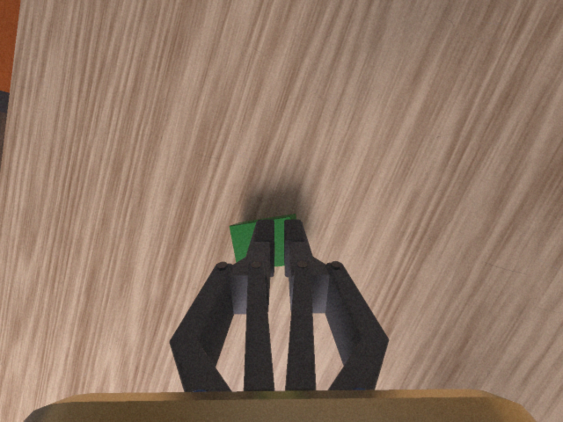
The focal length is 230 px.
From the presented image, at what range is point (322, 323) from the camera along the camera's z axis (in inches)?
9.96

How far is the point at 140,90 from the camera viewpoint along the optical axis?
0.932ft

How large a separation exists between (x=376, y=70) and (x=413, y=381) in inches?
12.21

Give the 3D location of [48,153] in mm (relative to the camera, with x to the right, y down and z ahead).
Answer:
(-338, -84, 333)

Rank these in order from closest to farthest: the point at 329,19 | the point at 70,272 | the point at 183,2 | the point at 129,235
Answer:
the point at 329,19
the point at 183,2
the point at 129,235
the point at 70,272

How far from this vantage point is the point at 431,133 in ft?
0.687

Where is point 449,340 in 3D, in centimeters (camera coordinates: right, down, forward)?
(16.3, 12.5, 22.2)

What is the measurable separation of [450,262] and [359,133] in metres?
0.150

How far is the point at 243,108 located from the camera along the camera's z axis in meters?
0.253

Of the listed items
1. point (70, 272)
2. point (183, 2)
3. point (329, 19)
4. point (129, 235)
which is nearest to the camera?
point (329, 19)

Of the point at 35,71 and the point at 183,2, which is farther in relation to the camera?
the point at 35,71

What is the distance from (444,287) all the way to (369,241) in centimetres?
7.9

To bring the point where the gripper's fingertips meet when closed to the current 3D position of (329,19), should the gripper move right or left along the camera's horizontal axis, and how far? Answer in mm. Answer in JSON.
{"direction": "right", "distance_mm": 48}

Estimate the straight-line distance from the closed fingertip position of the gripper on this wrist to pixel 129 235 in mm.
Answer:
258

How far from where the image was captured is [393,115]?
0.216m

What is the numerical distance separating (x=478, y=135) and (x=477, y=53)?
0.069m

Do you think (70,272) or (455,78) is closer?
(455,78)

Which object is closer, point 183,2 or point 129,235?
point 183,2

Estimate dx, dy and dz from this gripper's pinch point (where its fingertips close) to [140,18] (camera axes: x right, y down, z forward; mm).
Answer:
(-167, -247, 123)

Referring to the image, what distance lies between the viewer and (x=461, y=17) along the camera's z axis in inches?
7.71

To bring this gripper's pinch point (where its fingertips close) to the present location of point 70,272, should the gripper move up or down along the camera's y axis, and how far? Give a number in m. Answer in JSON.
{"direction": "down", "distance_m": 0.076}

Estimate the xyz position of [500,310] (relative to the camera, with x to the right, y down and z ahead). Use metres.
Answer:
(0.199, 0.091, 0.209)

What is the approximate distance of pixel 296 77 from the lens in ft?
0.772

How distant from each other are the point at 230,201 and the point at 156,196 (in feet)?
0.343

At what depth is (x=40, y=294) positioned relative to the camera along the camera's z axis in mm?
367

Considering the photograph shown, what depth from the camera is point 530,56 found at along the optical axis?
18.7 centimetres

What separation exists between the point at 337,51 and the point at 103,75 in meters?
0.293
